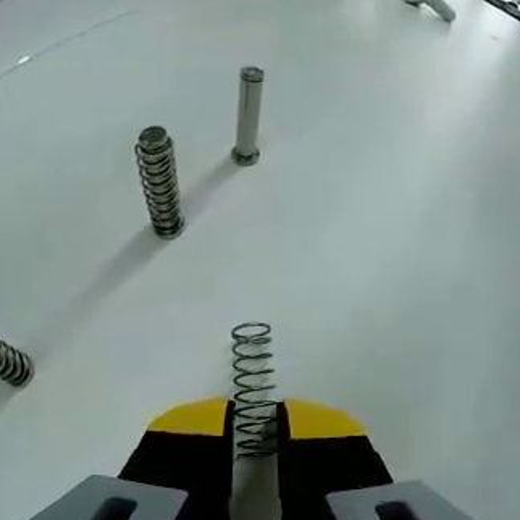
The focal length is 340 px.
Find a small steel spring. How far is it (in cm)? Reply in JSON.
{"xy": [254, 399], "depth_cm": 12.7}
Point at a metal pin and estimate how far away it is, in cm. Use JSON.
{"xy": [249, 100], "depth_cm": 16.4}
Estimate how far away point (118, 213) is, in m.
0.171
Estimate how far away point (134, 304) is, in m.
0.144
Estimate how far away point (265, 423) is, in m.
0.121
